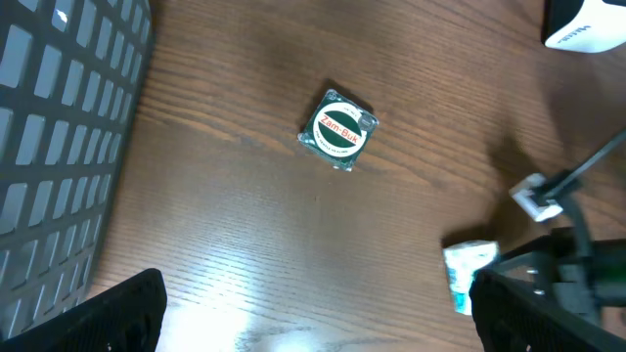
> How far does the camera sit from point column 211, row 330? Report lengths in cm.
It's roughly 33.3 cm from the lens.
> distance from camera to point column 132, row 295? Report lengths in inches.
Roughly 3.3 in from the viewpoint.
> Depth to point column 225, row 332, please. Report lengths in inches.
Looks like 13.2 in.
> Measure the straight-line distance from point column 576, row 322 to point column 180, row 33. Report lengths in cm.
About 36.9 cm, straight-line.
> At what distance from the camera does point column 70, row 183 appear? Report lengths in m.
The depth is 0.212 m.
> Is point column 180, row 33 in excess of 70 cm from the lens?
No
